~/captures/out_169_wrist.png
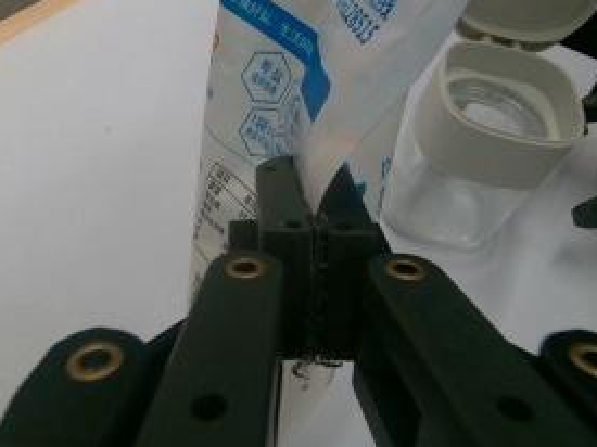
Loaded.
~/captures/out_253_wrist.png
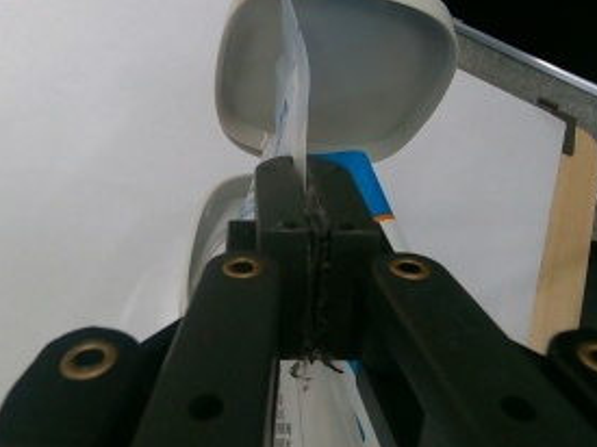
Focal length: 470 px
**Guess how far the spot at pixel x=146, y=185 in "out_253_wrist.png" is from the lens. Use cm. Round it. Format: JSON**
{"answer_cm": 28}

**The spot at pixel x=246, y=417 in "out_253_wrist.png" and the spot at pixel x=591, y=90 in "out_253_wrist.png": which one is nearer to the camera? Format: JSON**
{"answer": "spot at pixel x=246, y=417 in \"out_253_wrist.png\""}

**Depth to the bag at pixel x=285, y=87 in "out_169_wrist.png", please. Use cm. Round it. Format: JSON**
{"answer_cm": 13}

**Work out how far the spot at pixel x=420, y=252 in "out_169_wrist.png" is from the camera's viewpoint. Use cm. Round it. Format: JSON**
{"answer_cm": 31}

